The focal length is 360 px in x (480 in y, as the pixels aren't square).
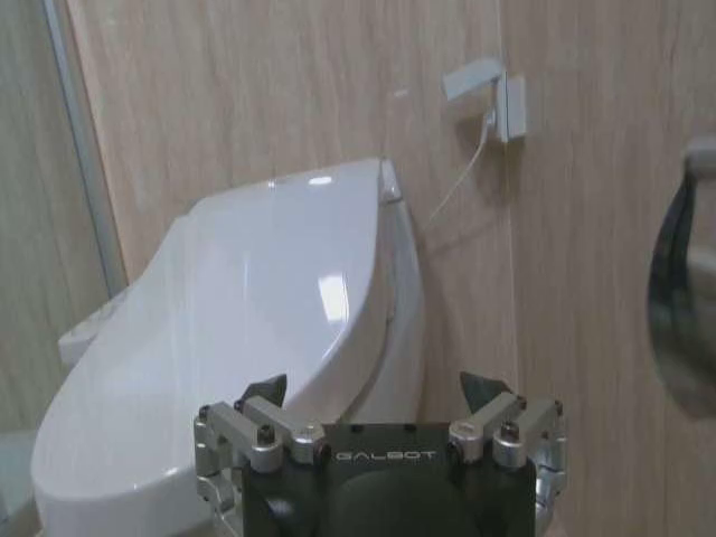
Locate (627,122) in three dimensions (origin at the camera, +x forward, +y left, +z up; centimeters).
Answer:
(41.4, -30.4, 12.7)

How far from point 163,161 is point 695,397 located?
110.5 cm

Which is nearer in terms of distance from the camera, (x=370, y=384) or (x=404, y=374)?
(x=370, y=384)

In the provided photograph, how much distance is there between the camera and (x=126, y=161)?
1005mm

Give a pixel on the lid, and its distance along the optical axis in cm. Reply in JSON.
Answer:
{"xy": [252, 302], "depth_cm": 44.7}

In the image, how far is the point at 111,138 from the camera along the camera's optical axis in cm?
100.2

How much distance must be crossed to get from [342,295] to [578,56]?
42.1 centimetres

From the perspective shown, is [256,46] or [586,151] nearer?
[586,151]

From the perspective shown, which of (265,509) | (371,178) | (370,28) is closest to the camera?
(265,509)

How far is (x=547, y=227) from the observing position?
0.680m

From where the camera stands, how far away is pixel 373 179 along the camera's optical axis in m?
0.619

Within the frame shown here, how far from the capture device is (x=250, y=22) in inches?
35.97

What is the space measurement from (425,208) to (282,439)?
33.20 inches

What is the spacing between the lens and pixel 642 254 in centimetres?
40.7

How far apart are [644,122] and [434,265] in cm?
58.2

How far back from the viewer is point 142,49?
0.957 m

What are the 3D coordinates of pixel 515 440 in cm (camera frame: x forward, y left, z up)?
(12.6, -5.4, -4.4)

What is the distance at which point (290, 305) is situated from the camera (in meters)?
0.424
